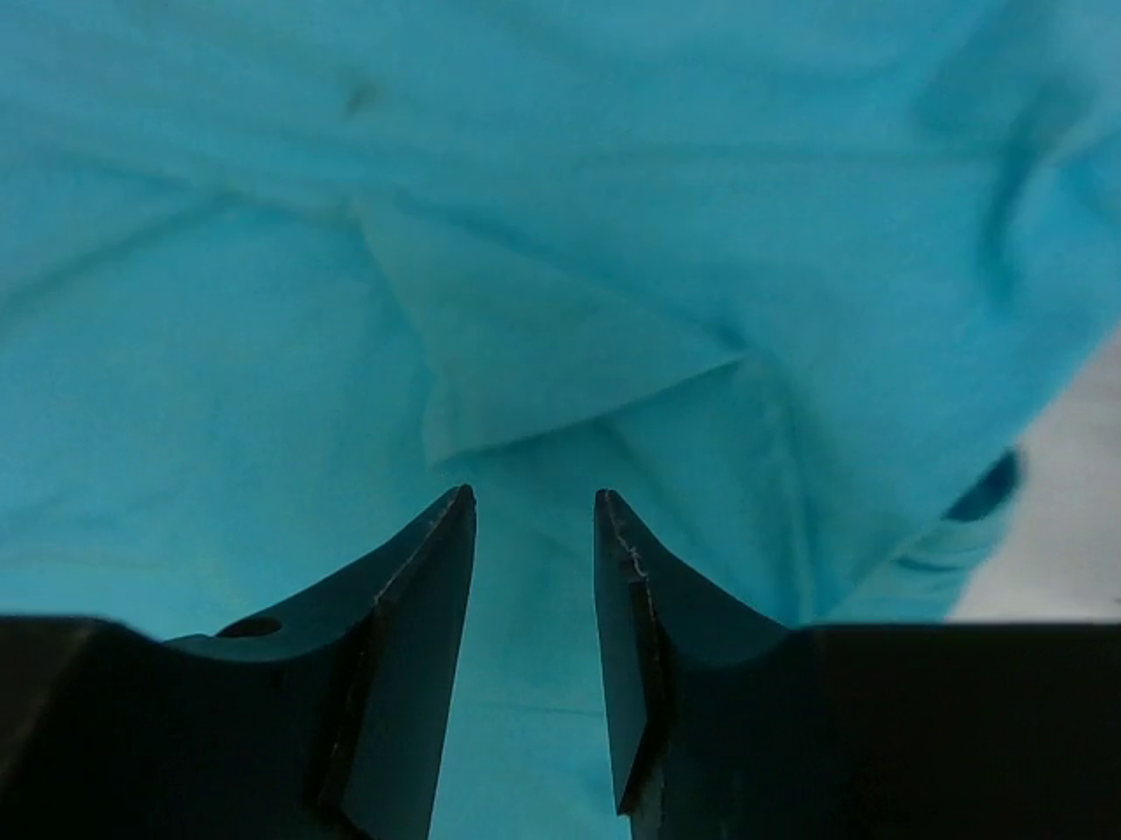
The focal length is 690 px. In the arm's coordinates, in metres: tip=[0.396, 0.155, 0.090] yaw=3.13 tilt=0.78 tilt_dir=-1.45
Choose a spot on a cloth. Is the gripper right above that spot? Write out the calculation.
Cloth: pixel (757, 270)
Spot straight below the gripper: (568, 460)
Error right in the image ~ 0.054 m
Error up in the image ~ 0.057 m
Image right, in the arm's axes = (cos(yaw), sin(yaw)) = (cos(3.13), sin(3.13)) = (-1.000, 0.012)
Image up, in the arm's axes = (-sin(yaw), cos(yaw)) = (-0.012, -1.000)
Move = error right * image right + error up * image up = 0.054 * (-1.000, 0.012) + 0.057 * (-0.012, -1.000) = (-0.055, -0.056) m
Goal = tip + move = (0.396, 0.155) + (-0.055, -0.056) = (0.341, 0.099) m
Length of the move = sqrt((-0.055)**2 + (-0.056)**2) = 0.078 m
Lined up (within 0.02 m)? 0.078 >= 0.02, so no
